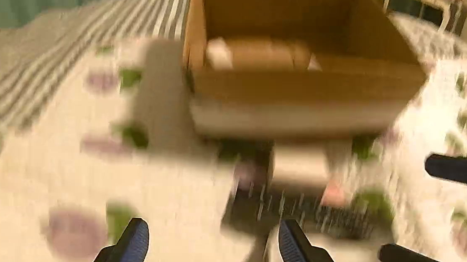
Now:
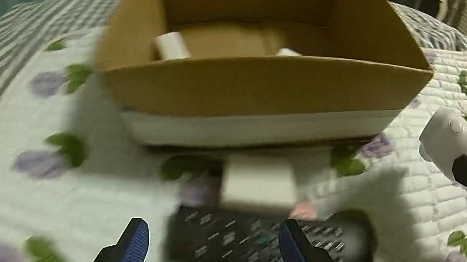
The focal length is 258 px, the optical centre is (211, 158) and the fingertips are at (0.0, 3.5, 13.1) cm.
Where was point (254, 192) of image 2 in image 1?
[295, 172]
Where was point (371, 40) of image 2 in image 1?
[377, 51]
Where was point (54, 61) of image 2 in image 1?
[105, 63]
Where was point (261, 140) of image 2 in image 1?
[299, 131]
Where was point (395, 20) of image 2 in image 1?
[397, 37]
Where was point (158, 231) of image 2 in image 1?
[219, 204]
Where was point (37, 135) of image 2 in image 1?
[99, 122]
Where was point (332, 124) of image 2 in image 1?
[351, 119]
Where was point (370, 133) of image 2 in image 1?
[382, 127]
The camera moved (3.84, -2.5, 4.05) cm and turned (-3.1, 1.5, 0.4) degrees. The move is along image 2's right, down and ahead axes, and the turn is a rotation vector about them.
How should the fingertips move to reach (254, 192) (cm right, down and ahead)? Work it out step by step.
Same point in image 1: (295, 172)
Lens distortion: small
With the camera's turn undone = (295, 172) rotated by (3.1, -1.5, -0.4) degrees = (288, 157)
Disparity in y = 157 - 192 = -35 px
Pixels from centre = 157 - 158 = -1 px
Depth = (focal length * move down - pixels from centre * move ahead) / disparity = (258 * (-2.5) - (-1) * 4.05) / (-35) = (-645 - (-4.05)) / (-35) = -640.95 / (-35) = 18.3 cm
Right of the camera = (x - centre x) * depth / focal length = (254 - 211) * 18.3 / 258 = 3.0 cm
Down from the camera = (y - centre y) * depth / focal length = (192 - 158) * 18.3 / 258 = 2.4 cm
From the fingertips = (right, down, depth) - fingertips = (3.0, 2.4, 18.3) - (0.0, 3.5, 13.1) = (3.0, -1.1, 5.2) cm
Between the fingers? no
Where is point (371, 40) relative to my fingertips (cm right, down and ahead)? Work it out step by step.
Same point in image 1: (377, 51)
Lens distortion: too large to triangulate
Depth ~ 18.8 cm
Right of the camera ~ 15.0 cm
Down from the camera ~ -11.1 cm
From the fingertips = (right, down, depth) - fingertips = (15.0, -11.1, 18.8) - (0.0, 3.5, 13.1) = (15.0, -14.6, 5.7) cm
Between the fingers? no
